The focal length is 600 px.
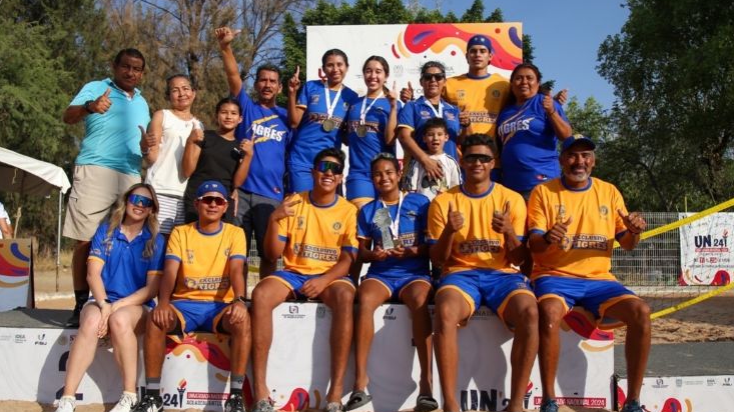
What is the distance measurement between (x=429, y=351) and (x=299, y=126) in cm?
256

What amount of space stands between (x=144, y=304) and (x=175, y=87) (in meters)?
2.00

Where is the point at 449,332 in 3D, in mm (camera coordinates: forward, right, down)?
(3935, 540, 834)

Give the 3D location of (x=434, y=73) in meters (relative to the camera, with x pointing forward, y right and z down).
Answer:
(5.46, 0.61, -1.20)

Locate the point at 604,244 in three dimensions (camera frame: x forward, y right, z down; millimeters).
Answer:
(4404, 1737, 283)

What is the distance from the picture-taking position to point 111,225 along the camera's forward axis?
14.8ft

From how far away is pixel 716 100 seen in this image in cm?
2089

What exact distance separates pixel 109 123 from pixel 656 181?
24271mm

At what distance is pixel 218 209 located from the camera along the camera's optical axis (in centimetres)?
445

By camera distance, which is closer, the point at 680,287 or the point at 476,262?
the point at 476,262

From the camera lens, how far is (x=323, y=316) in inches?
174

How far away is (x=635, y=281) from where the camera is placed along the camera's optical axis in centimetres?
1333

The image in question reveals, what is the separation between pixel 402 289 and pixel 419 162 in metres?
1.27

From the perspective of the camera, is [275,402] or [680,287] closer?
[275,402]

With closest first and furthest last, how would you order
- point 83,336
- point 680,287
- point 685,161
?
point 83,336
point 680,287
point 685,161

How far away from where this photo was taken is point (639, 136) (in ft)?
79.8

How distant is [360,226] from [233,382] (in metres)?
1.51

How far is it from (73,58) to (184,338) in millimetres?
22872

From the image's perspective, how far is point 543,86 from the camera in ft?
18.2

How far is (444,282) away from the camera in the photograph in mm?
4281

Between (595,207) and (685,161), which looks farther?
(685,161)

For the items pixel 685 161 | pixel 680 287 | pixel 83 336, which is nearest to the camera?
pixel 83 336

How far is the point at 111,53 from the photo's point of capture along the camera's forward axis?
24565mm
